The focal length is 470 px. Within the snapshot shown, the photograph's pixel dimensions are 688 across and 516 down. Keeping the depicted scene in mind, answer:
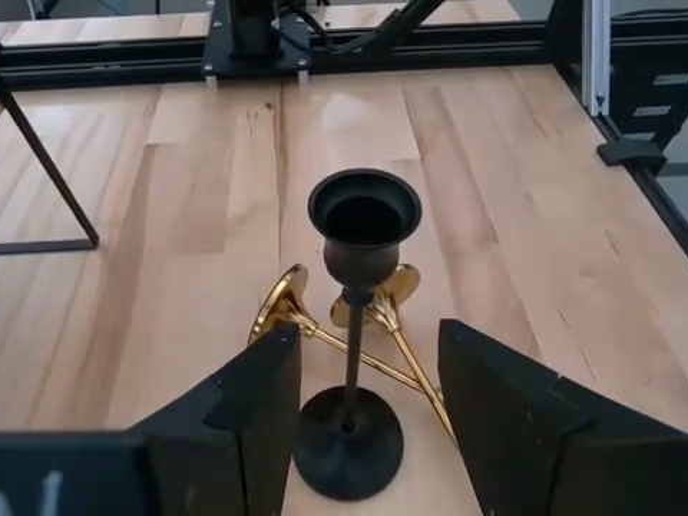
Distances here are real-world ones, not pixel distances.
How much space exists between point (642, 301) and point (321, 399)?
9.98 inches

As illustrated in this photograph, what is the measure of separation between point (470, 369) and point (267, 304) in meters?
0.204

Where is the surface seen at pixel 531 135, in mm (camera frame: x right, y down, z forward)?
(191, -126, 481)

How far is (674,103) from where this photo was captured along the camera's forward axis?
0.613 metres

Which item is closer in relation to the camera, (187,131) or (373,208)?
(373,208)

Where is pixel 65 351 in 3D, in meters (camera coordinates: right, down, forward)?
(-0.197, 0.066, 0.319)

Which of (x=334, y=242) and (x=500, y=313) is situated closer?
(x=334, y=242)

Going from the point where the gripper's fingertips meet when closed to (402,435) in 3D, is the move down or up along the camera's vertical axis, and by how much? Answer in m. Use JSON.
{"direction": "down", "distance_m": 0.089}

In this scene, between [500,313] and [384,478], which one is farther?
[500,313]

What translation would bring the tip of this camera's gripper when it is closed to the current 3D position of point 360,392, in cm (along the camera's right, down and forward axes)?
(0.3, 6.6, 18.9)

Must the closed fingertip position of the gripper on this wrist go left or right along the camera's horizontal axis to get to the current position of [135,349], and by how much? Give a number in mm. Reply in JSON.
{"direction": "left", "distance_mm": 154}

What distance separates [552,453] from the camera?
0.203 feet

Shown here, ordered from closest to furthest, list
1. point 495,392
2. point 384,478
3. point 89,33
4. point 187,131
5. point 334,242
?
point 495,392, point 334,242, point 384,478, point 187,131, point 89,33

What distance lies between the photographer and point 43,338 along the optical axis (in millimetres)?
325

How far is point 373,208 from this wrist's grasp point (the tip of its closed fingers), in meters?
0.045

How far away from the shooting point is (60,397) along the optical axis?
298 mm

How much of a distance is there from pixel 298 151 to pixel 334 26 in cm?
25.6

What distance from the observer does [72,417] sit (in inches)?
11.41

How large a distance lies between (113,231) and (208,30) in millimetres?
315

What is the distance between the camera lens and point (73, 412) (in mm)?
293

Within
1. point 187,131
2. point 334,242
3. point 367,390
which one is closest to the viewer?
point 334,242

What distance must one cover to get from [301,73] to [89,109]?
240 mm

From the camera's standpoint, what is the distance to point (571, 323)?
1.119ft

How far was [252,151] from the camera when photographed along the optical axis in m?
0.460

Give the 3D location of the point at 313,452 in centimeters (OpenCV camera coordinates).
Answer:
(-1.9, 11.6, 27.5)

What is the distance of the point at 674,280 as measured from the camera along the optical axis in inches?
14.47

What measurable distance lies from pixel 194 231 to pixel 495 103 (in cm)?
35.1
